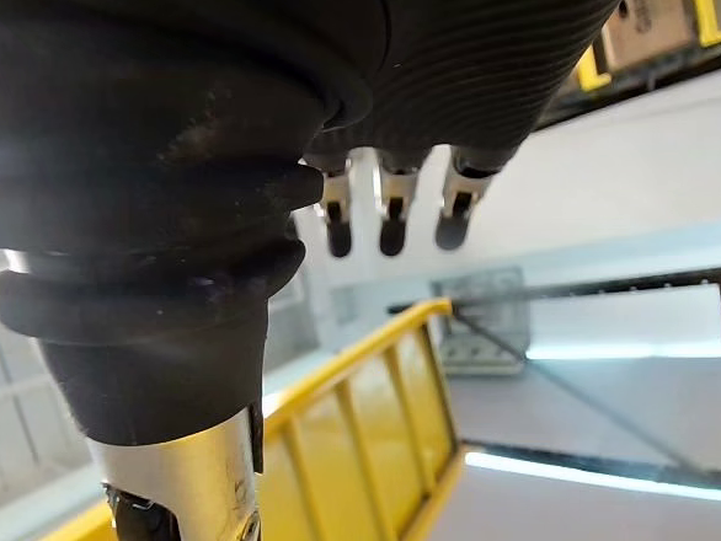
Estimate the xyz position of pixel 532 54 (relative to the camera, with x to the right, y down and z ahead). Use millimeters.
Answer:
(30, -38, 70)

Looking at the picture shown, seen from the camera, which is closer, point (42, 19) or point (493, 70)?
point (42, 19)

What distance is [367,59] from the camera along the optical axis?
0.060 metres

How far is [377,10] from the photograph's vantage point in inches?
2.12

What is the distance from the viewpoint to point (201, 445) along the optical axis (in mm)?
71

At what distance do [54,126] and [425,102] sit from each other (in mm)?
66

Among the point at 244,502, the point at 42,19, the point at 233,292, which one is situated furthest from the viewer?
the point at 244,502

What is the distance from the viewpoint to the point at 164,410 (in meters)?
0.065

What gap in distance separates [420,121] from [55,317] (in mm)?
79

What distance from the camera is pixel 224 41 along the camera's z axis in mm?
46

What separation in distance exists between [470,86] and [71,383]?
92 millimetres

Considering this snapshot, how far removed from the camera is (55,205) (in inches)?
1.80

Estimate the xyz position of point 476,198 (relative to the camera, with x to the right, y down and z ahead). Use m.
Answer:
(0.045, -0.027, 0.149)

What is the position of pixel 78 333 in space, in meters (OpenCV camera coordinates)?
(-0.042, 0.009, 0.053)

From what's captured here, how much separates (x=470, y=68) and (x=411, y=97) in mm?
13

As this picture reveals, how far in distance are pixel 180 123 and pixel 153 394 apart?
1.79 inches

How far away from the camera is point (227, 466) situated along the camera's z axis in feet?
0.247

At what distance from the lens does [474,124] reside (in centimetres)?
9.0

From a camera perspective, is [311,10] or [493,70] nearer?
[311,10]

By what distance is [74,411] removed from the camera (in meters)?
0.066

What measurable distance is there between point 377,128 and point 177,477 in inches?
3.43

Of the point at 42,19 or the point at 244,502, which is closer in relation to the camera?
the point at 42,19

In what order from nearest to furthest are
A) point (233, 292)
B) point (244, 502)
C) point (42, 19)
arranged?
point (42, 19) < point (233, 292) < point (244, 502)
